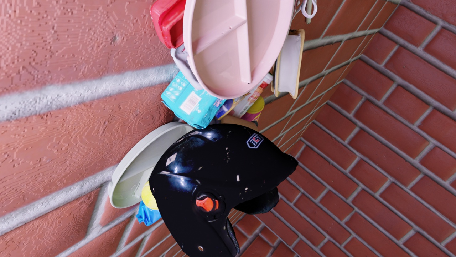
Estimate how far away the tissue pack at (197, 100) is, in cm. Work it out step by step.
Endpoints: (167, 85), (215, 115)
Physical size ≈ 9.6 cm
Apparent size = √((215 − 167)² + (115 − 85)²) = 57 px
Focal length ≈ 330 px
Distance = focal length × physical size ÷ apparent size = 330 × 9.6 ÷ 57 = 55.6 cm
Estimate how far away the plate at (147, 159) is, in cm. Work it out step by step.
Endpoints: (175, 121), (112, 206)
Physical size ≈ 22.3 cm
Apparent size = √((175 − 112)² + (206 − 121)²) = 106 px
Distance = focal length × physical size ÷ apparent size = 330 × 22.3 ÷ 106 = 69.4 cm
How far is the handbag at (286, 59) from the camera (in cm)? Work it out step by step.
Endpoints: (301, 28), (293, 98)
Physical size ≈ 17.9 cm
Apparent size = √((301 − 293)² + (98 − 28)²) = 70 px
Distance = focal length × physical size ÷ apparent size = 330 × 17.9 ÷ 70 = 84.4 cm
